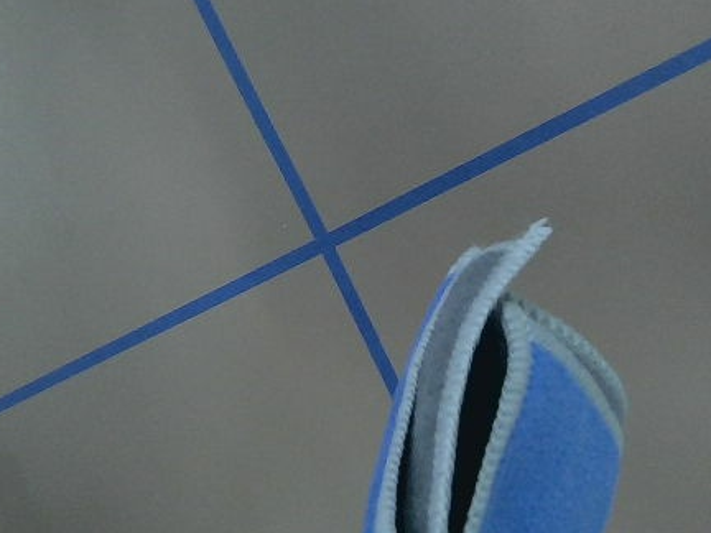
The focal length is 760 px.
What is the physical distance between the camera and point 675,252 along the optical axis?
420mm

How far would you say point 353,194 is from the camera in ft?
1.56

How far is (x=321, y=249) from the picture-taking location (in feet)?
1.61

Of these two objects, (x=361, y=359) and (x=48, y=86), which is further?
(x=48, y=86)

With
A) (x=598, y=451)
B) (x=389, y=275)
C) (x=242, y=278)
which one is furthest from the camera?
(x=242, y=278)

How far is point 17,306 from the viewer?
58.0cm

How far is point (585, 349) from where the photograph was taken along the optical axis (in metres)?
0.20

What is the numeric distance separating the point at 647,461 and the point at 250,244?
281mm

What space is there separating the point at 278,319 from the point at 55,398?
0.665 feet

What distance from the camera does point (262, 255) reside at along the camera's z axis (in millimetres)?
505

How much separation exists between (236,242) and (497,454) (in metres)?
0.36

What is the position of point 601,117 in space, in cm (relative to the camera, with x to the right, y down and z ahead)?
(13.7, -8.3, 42.2)

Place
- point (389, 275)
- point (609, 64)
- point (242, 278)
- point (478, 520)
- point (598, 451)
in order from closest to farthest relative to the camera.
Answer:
point (478, 520) < point (598, 451) < point (609, 64) < point (389, 275) < point (242, 278)

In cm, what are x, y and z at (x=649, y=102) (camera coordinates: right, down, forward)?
(16.0, -8.9, 41.2)

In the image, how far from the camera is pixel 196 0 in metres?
0.49

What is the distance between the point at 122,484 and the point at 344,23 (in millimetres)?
371

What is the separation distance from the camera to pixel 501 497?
0.17 m

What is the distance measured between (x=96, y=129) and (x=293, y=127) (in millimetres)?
149

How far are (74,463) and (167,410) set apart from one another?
0.326 ft

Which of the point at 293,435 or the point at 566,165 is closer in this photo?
the point at 566,165

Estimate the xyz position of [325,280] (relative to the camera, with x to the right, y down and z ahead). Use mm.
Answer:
(-20, 9, 493)

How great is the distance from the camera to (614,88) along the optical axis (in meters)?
0.42

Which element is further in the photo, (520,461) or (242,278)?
(242,278)
